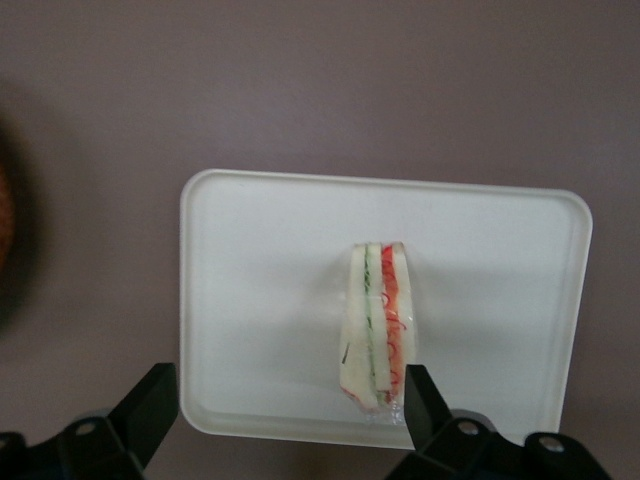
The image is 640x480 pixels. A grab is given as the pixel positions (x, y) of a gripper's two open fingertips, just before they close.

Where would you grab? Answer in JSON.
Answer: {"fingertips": [[330, 325], [421, 327]]}

